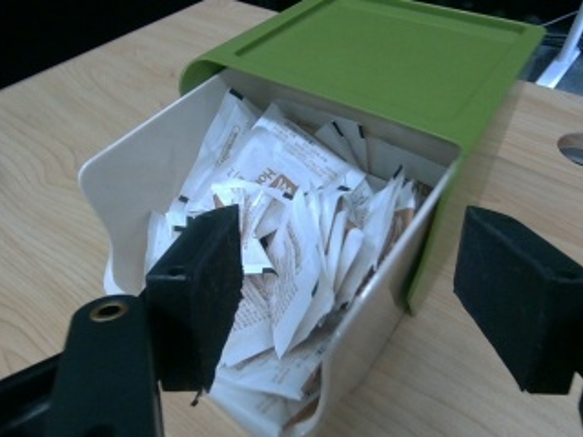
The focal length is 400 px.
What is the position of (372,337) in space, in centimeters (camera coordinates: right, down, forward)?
(3.5, 5.2, 17.0)

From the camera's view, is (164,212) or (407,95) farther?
(164,212)

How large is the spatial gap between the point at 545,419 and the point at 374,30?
8.88 inches

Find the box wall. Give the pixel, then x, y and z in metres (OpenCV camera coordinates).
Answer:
(141, 164), at (-0.073, -0.026, 0.197)

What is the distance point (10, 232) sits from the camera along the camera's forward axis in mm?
311

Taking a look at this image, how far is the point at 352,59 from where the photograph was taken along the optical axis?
0.197 m

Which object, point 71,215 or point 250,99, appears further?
point 71,215

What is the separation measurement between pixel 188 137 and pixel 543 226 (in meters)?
0.247

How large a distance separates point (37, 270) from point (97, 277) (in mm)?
46

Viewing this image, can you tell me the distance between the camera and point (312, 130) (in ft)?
0.770

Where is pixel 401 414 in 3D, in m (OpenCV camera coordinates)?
(0.057, 0.101, 0.200)

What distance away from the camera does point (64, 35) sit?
2.144 feet

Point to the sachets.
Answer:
(290,182)

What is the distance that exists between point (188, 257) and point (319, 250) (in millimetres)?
99

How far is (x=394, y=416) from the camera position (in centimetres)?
20.0

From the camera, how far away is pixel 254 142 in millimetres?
207

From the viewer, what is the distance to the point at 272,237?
0.193m

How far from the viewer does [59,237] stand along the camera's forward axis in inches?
11.91

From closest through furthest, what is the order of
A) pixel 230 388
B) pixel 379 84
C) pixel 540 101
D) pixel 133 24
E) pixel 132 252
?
pixel 230 388
pixel 379 84
pixel 132 252
pixel 540 101
pixel 133 24
